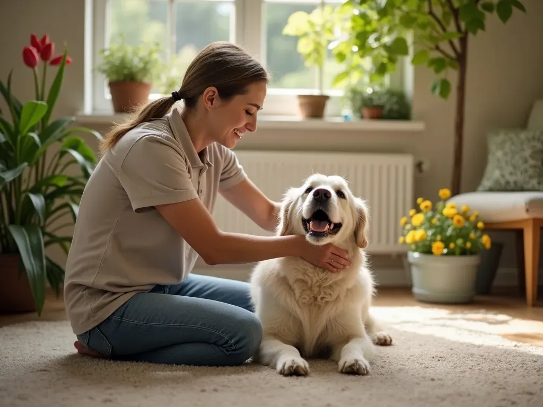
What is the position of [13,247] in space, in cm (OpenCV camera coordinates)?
(-120, 21, 294)

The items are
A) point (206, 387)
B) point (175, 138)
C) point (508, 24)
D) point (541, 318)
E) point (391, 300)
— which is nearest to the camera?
point (206, 387)

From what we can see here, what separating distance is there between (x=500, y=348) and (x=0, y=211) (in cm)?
214

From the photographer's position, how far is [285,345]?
1.91 meters

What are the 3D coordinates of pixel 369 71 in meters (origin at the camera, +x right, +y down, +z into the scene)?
(0.61, -0.83, 3.96)

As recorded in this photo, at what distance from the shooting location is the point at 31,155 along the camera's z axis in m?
2.85

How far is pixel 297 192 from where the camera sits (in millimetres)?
2070

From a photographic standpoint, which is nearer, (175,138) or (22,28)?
(175,138)

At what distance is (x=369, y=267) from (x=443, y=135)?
0.97 meters

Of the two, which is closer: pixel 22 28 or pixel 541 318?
pixel 541 318

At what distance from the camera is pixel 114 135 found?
1913mm

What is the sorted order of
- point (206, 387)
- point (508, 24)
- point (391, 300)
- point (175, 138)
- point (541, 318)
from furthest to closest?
point (508, 24) > point (391, 300) > point (541, 318) > point (175, 138) > point (206, 387)

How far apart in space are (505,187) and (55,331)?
8.35 feet

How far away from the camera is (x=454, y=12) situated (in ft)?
12.1

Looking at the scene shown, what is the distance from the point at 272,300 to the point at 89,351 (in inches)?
23.4

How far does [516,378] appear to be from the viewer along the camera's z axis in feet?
5.83

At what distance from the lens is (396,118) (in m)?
4.02

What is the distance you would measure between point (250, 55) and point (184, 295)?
2.81ft

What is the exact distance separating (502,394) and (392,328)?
0.99 metres

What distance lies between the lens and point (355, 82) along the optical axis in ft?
13.5

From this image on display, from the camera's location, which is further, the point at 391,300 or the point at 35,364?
the point at 391,300

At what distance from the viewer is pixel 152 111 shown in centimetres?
202

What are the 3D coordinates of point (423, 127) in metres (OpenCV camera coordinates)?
(0.94, -0.47, 3.91)
